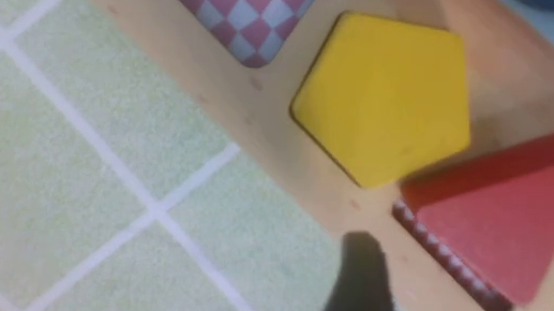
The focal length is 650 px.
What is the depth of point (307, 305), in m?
0.15
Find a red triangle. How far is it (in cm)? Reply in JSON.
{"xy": [509, 205], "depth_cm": 13.7}
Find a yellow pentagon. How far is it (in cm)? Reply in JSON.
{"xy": [387, 95], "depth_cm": 13.5}
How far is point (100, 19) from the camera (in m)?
0.13
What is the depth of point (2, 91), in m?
0.14
